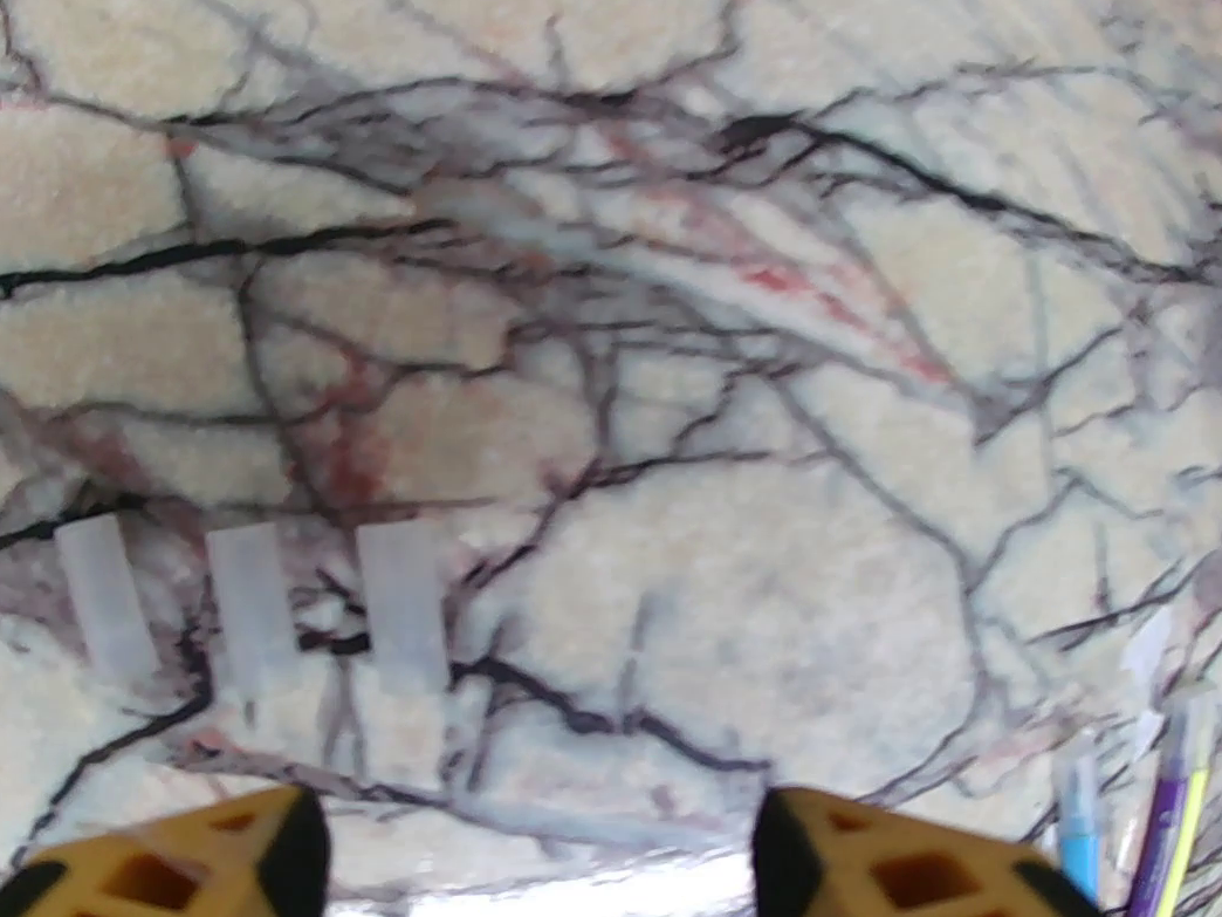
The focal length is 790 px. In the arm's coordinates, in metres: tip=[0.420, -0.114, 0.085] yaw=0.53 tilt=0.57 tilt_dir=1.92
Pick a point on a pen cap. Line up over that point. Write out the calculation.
Pen cap: at (1076, 771)
Spot straight below the gripper: (461, 679)
Gap right in the picture ≈ 0.196 m
Gap up in the picture ≈ -0.053 m
Picture right, in the arm's axes = (cos(yaw), sin(yaw)) = (cos(0.53), sin(0.53)) = (0.863, 0.506)
Picture up, in the arm's axes = (-sin(yaw), cos(yaw)) = (-0.506, 0.863)
Move = gap right × picture right + gap up × picture up = 0.196 × (0.863, 0.506) + (-0.053) × (-0.506, 0.863) = (0.196, 0.053) m
Goal = tip + move = (0.420, -0.114) + (0.196, 0.053) = (0.616, -0.061) m
Length of the move = √(0.196² + 0.053²) = 0.203 m
Lined up before moving (within 0.02 m)? 0.203 ≥ 0.02, so no
